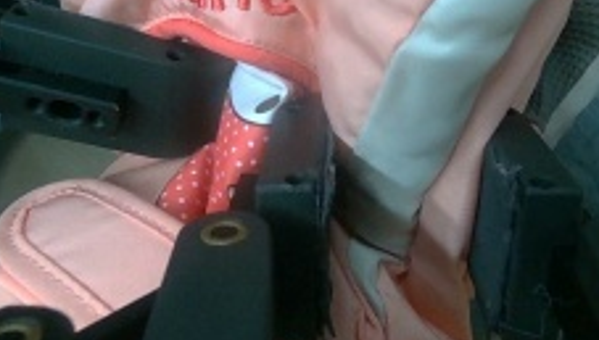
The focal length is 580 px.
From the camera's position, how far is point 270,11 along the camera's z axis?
87 millimetres

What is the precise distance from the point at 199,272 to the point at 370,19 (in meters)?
0.04

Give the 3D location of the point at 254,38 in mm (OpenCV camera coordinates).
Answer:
(-7, -21, 91)

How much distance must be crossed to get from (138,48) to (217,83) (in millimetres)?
14

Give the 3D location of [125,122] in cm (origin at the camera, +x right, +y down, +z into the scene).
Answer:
(-2.8, -0.8, 9.6)

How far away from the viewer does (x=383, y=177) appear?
0.08 meters

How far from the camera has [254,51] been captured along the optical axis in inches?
3.57

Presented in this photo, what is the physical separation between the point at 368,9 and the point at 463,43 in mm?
13

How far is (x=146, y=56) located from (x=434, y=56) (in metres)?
0.05

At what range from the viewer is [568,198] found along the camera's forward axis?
63 millimetres

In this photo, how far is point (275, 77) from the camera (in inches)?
3.58

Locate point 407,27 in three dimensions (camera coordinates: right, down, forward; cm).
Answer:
(1.3, -1.7, 6.5)

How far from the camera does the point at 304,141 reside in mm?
76

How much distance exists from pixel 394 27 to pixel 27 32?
61 mm

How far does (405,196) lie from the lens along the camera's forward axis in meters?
0.08

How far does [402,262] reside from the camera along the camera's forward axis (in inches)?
3.37

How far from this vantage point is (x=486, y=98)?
0.07m
